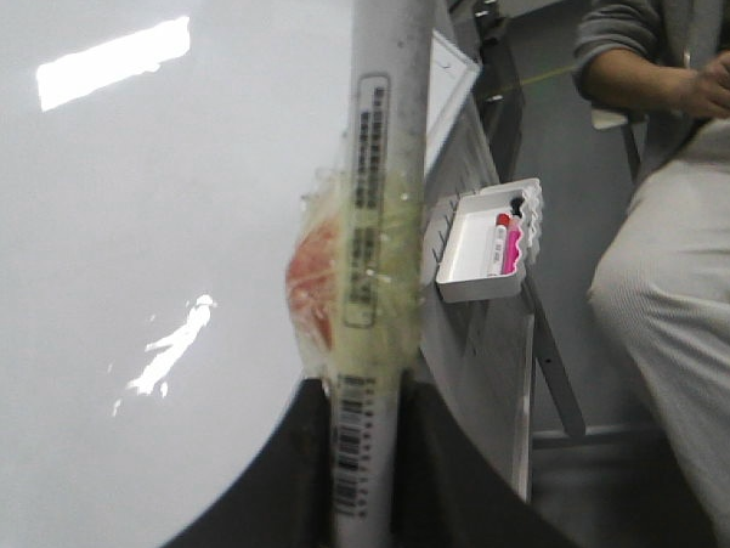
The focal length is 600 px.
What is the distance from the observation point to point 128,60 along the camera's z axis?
398 mm

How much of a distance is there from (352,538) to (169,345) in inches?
8.48

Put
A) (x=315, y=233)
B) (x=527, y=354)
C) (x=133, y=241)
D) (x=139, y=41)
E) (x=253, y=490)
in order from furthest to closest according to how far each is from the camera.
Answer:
(x=527, y=354) > (x=139, y=41) > (x=133, y=241) > (x=315, y=233) > (x=253, y=490)

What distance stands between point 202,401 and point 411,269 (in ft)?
0.688

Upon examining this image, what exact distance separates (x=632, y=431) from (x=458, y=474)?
4.274 feet

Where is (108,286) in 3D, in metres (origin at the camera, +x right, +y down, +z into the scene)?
(-0.126, 0.006, 0.298)

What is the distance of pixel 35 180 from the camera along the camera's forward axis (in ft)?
1.014

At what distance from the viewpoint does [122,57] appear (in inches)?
15.61

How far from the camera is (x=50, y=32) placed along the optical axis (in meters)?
0.369

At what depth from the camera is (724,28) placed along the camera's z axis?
0.889 metres

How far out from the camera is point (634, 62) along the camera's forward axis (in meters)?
0.885

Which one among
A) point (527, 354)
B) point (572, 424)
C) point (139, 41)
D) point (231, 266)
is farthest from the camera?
point (572, 424)

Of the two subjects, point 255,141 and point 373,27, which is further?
point 255,141

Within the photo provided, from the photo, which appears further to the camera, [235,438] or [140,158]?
[140,158]

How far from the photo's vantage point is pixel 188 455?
0.886ft

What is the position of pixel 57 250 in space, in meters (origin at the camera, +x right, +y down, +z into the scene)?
(-0.149, -0.011, 0.294)

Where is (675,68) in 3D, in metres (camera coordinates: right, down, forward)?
(0.468, -0.309, 0.898)

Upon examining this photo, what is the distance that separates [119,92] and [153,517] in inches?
10.19

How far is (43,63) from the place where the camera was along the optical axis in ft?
1.159

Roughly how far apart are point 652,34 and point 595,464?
82.7 cm

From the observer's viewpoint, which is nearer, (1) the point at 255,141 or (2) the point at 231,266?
(2) the point at 231,266

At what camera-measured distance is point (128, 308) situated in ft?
0.974

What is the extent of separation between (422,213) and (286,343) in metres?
0.241
